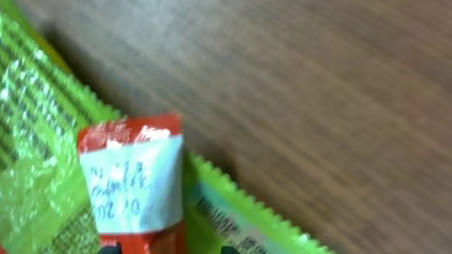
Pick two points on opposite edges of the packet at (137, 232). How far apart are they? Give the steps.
Physical size ≈ 2.4 cm
Edge pixels: (100, 237), (183, 227)
Size in the image = √((183 - 100)² + (237 - 227)²) = 84 px
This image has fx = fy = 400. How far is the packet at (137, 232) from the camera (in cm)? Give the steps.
Distance from the camera = focal length × physical size / size in the image = 400 × 2.4 / 84 = 11.4 cm
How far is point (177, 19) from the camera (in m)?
0.139
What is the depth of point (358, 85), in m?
0.119
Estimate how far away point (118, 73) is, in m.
0.147
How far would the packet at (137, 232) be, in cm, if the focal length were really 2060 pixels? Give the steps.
Distance from the camera = focal length × physical size / size in the image = 2060 × 2.4 / 84 = 58.9 cm
